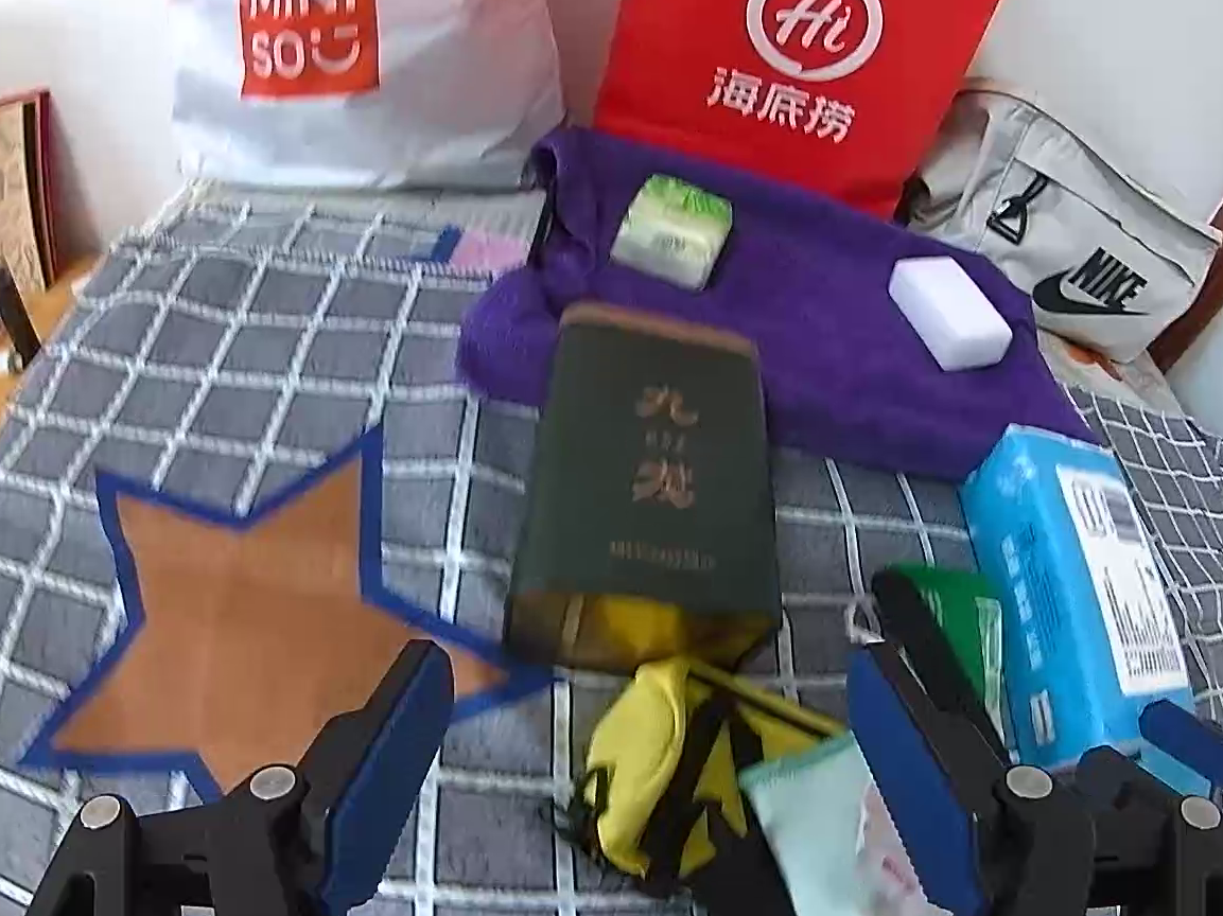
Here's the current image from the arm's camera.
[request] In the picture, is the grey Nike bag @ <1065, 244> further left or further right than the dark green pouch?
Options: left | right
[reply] right
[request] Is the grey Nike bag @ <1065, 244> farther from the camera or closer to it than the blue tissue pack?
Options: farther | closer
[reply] farther
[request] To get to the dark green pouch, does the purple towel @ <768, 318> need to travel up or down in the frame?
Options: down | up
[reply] down
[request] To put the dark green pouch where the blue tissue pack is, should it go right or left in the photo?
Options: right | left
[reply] right
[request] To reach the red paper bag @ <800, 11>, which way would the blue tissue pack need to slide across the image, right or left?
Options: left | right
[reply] left
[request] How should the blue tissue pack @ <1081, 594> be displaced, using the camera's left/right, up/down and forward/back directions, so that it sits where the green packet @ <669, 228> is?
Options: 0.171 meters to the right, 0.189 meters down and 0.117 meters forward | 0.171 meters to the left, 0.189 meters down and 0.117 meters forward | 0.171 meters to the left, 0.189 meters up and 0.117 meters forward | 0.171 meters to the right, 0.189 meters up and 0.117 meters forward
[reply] 0.171 meters to the left, 0.189 meters up and 0.117 meters forward
